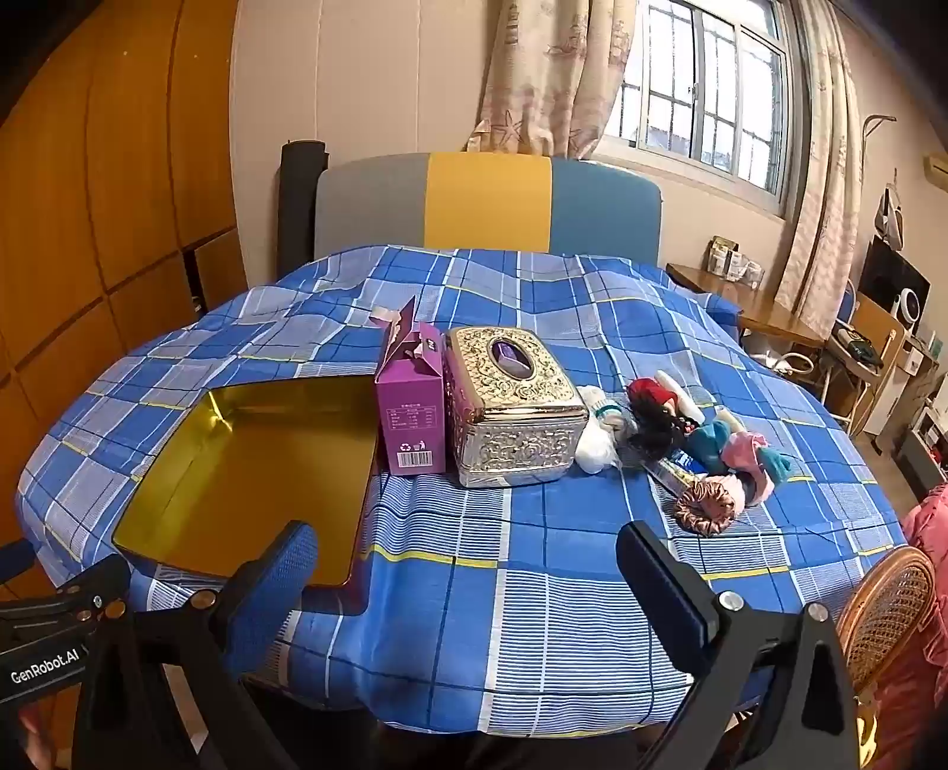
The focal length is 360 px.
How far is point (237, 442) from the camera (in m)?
0.415
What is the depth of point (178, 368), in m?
0.577
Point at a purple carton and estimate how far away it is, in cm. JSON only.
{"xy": [409, 378], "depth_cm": 31.5}
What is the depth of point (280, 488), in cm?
36.0
